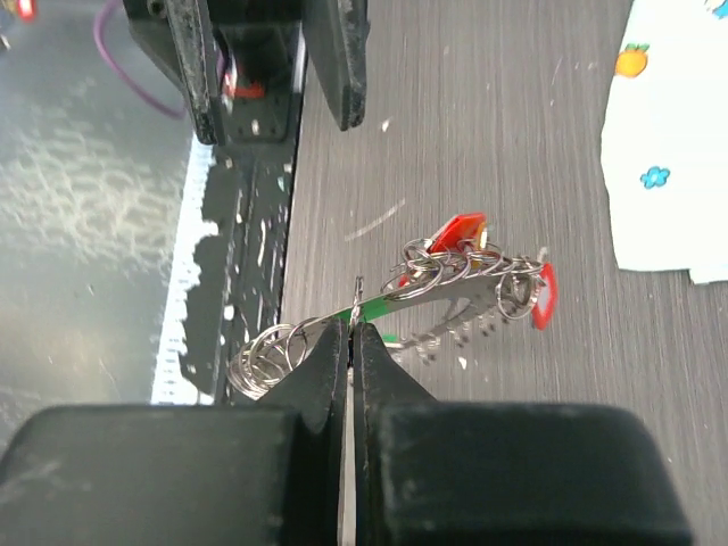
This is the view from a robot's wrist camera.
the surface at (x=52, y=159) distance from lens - 55.3 cm
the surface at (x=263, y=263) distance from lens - 49.3 cm
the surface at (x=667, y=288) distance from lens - 43.9 cm
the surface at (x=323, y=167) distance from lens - 51.2 cm
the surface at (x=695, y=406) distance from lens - 41.2 cm
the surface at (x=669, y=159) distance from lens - 45.8 cm
